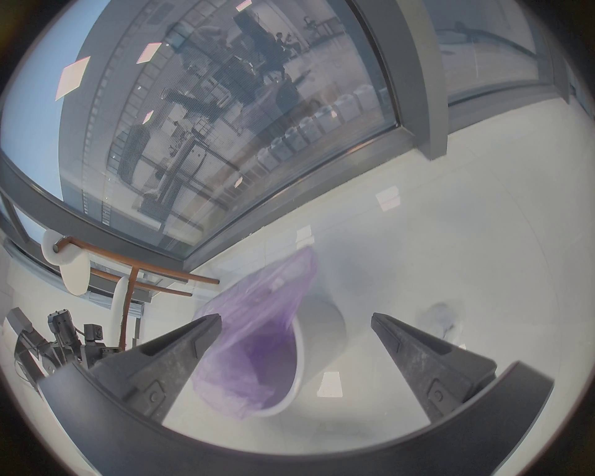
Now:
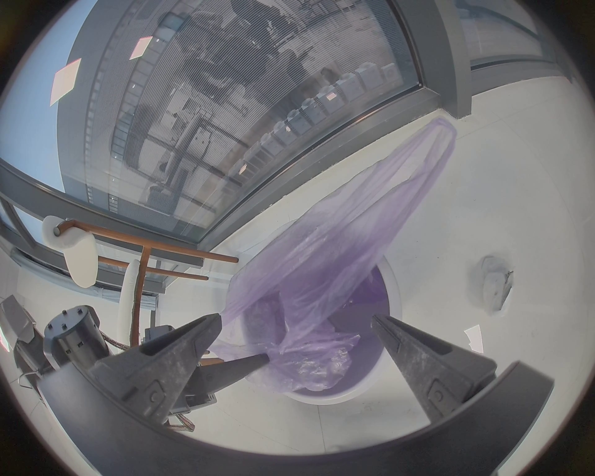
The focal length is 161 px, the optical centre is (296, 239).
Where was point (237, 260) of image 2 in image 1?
[218, 282]
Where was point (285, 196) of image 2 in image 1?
[264, 227]
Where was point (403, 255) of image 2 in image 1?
[361, 296]
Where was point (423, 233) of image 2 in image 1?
[381, 277]
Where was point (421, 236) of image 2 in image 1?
[379, 280]
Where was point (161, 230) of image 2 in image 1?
[150, 244]
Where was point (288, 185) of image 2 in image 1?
[267, 217]
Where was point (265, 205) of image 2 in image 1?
[246, 233]
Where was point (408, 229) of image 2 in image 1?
[368, 272]
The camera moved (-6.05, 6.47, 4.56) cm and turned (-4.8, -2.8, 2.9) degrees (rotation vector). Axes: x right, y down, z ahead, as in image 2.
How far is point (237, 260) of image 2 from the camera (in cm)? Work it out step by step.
Same point in image 1: (218, 282)
Lens distortion: too large to triangulate
Estimated depth ≈ 72.0 cm
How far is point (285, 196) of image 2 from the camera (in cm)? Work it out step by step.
Same point in image 1: (264, 227)
Lens distortion: small
With the camera's turn undone = (264, 227) rotated by (4.8, 2.8, -2.9) degrees = (271, 215)
Parallax in y = 215 - 196 = 19 px
Pixels from centre = 215 - 239 = -24 px
Depth = (focal length * move down - pixels from centre * move ahead) / parallax = (161 * 6.47 - (-24) * 4.56) / 19 = (1041.67 - (-109.44)) / 19 = 1151.11 / 19 = 60.6 cm
